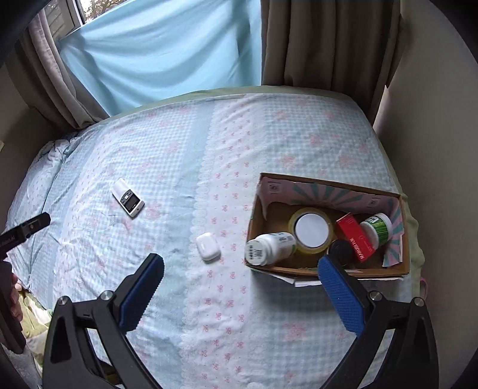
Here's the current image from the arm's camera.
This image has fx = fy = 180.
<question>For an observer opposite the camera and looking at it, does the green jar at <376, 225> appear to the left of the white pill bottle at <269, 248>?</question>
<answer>yes</answer>
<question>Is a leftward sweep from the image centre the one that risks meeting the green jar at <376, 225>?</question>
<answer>no</answer>
